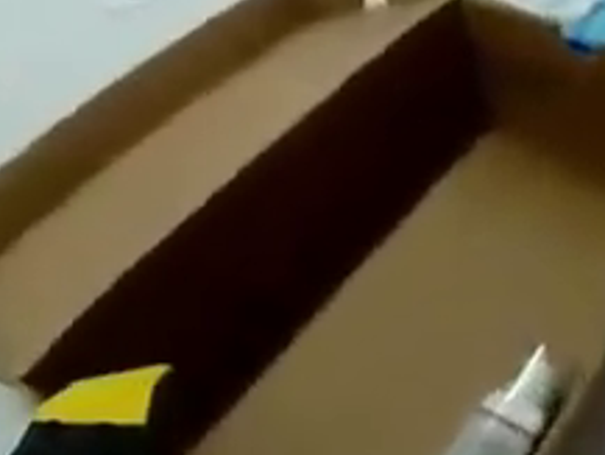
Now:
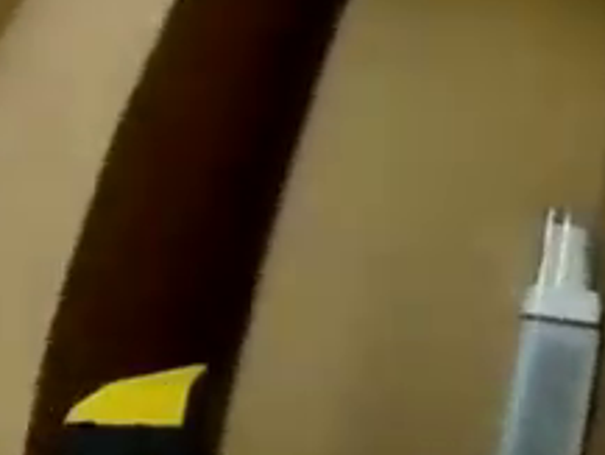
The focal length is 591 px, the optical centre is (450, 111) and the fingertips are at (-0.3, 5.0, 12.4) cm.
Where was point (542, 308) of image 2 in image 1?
[501, 410]
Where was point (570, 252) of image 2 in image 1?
[535, 379]
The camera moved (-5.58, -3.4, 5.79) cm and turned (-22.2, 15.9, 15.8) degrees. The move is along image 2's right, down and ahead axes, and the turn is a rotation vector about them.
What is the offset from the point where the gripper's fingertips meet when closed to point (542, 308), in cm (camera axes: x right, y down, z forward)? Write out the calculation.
Same point in image 1: (501, 410)
Lens distortion: significant, but it mostly cancels in the depth
With the camera's turn undone = (501, 410) rotated by (22.2, -15.9, -15.8) degrees = (381, 160)
Parallax in x = 381 - 542 = -161 px
Pixels from centre = 381 - 450 = -69 px
Depth = (focal length * move right - pixels from centre * move ahead) / parallax = (591 * (-5.58) - (-69) * 5.79) / (-161) = (-3297.78 - (-399.51)) / (-161) = -2898.27 / (-161) = 18.0 cm
Right of the camera ≈ 2.9 cm
Down from the camera ≈ 6.3 cm
Offset = (right, down, depth) - fingertips = (2.9, 6.3, 18.0) - (-0.3, 5.0, 12.4) = (3.2, 1.3, 5.6) cm
Between the fingers? no
